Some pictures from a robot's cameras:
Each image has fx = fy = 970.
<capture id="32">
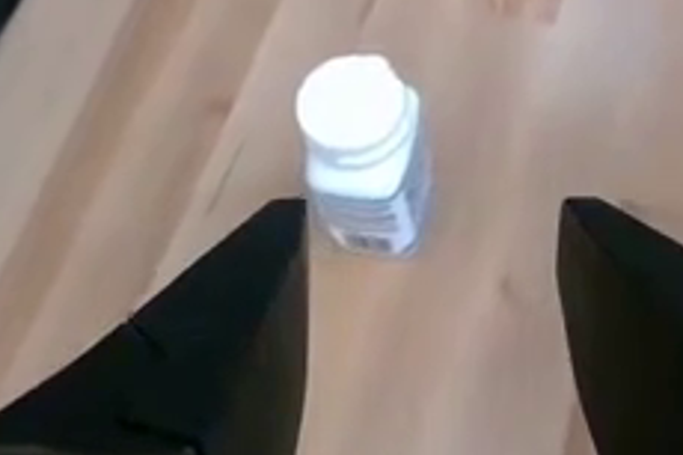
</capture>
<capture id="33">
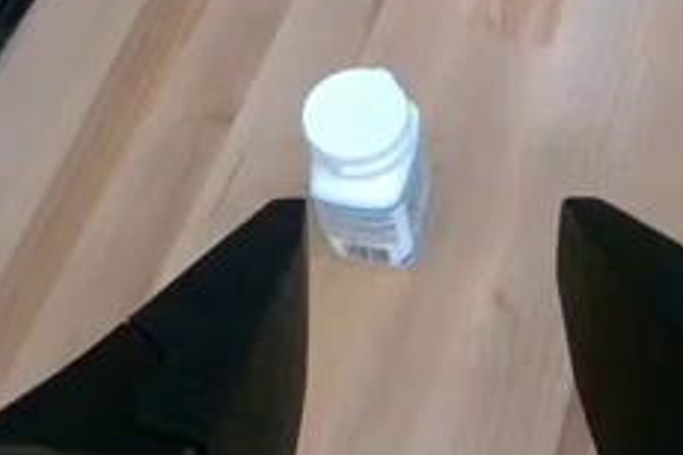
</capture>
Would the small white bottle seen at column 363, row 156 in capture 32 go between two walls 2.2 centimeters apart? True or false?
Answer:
false
